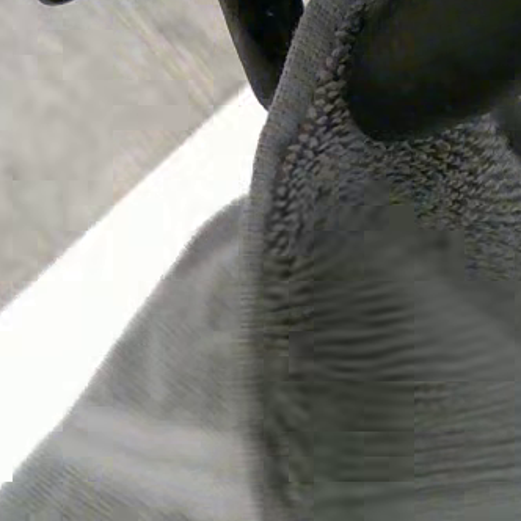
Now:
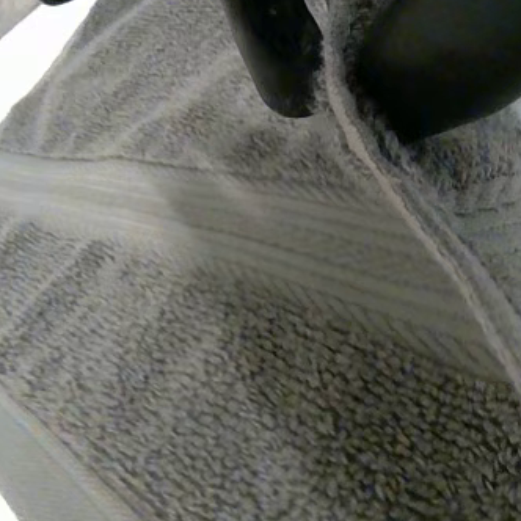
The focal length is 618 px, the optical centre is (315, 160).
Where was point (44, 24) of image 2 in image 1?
[113, 236]
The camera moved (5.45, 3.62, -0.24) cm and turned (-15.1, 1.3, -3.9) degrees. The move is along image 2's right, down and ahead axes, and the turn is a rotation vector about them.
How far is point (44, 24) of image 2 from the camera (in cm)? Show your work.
Match in image 1: (113, 236)
Lens distortion: small
With the camera's turn undone = (113, 236) rotated by (15.1, -1.3, 3.9) degrees = (97, 58)
Parallax in x = 97 - 44 = 53 px
Pixels from centre = 97 - 315 = -218 px
Depth = (focal length × move right - pixels from centre × move ahead) / parallax = (618 × 5.45 - (-218) × (-0.24)) / 53 = (3368.1 - 52.32) / 53 = 3315.78 / 53 = 62.6 cm
